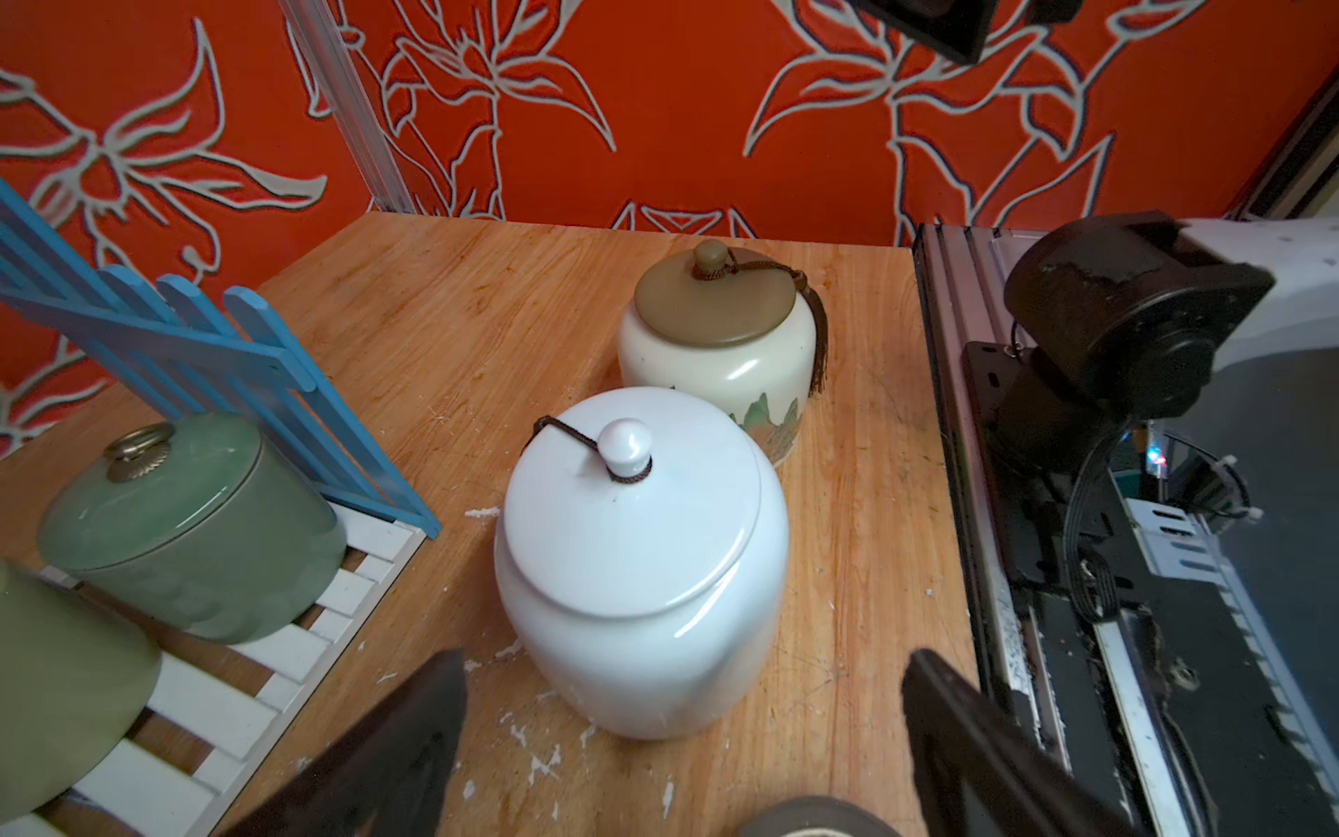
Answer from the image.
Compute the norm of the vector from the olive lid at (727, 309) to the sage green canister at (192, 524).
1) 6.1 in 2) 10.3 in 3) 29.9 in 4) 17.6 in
2
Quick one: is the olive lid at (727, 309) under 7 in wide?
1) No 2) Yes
2
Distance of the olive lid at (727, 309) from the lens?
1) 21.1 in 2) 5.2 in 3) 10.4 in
3
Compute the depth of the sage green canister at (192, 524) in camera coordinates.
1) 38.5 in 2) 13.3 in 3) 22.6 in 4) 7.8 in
4
